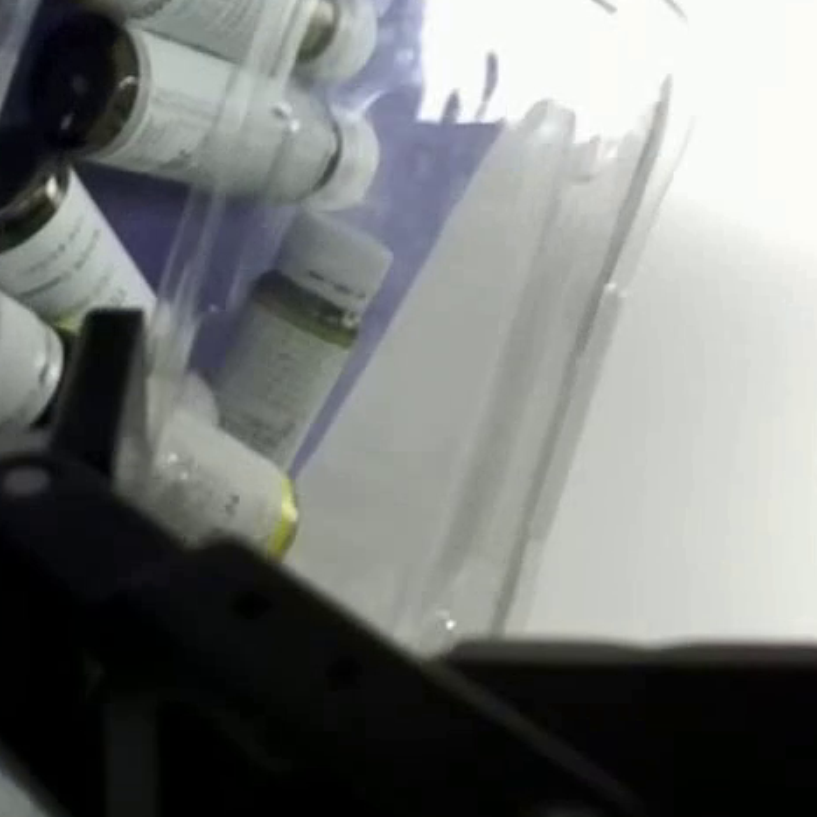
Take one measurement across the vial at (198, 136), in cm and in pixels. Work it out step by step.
Actual span ≈ 2.4 cm
Edges: (182, 183), (224, 62)
Span in the image = √((224 - 182)² + (183 - 62)²) = 128 px
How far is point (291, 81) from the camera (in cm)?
24.7
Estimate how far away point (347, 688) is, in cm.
8.3
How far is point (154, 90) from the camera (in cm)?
21.8
